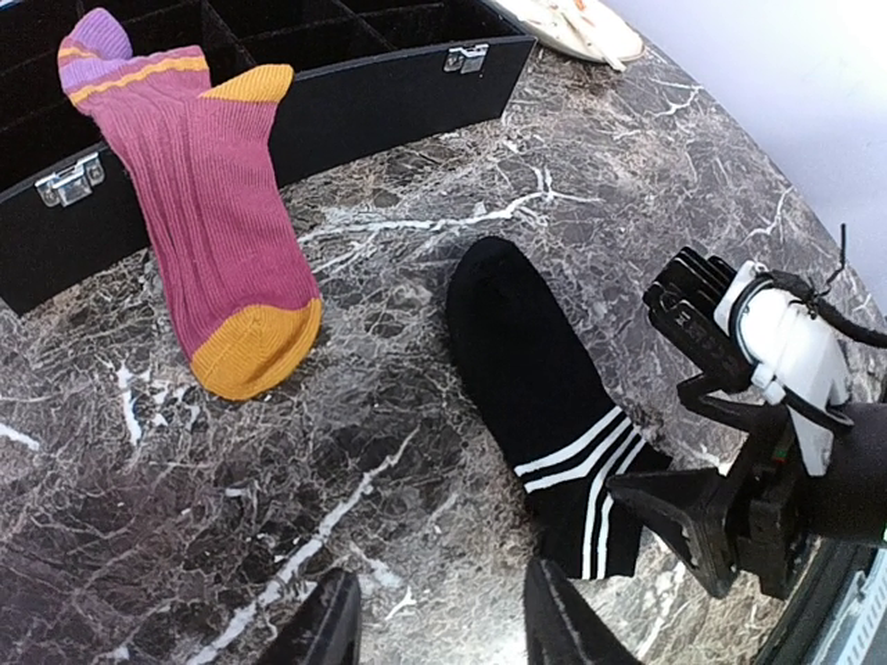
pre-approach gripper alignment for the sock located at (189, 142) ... 10.8 cm left, then 9.1 cm up
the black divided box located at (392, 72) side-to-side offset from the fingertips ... 2.5 cm left
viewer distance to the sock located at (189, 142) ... 17.7 cm
